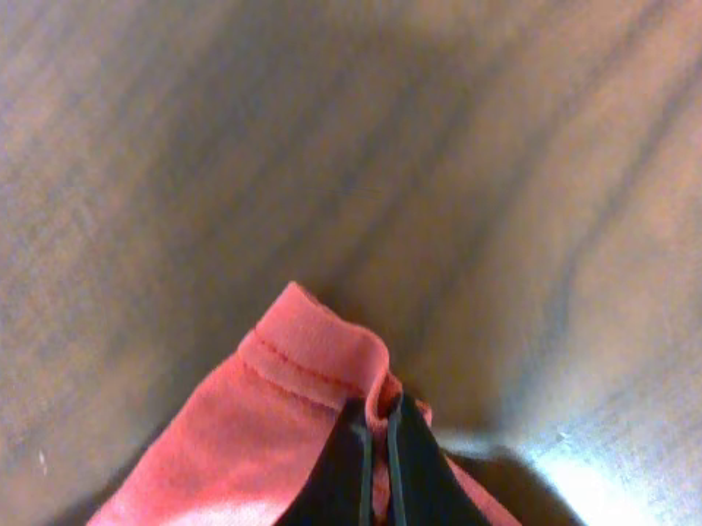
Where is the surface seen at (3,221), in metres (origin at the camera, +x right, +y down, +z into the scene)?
(-0.077, -0.009, 0.109)

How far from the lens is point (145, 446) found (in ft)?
0.357

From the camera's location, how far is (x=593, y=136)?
0.094 meters

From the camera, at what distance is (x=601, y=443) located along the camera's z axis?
0.097 meters

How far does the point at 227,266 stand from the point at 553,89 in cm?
7.8

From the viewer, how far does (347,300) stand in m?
0.102

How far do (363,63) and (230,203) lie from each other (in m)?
0.041

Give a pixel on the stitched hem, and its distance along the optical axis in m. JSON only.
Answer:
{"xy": [302, 358], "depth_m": 0.103}

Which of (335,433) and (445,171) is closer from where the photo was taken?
(335,433)

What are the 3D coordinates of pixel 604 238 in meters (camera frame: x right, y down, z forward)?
(0.052, -0.005, 0.095)

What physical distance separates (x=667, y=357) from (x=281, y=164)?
0.090 metres

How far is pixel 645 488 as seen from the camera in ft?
0.316

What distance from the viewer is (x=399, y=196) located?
9.9 centimetres

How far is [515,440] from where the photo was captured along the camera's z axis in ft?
0.325

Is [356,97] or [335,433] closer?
[335,433]

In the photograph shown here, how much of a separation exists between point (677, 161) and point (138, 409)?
127 millimetres

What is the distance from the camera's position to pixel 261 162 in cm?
10.2
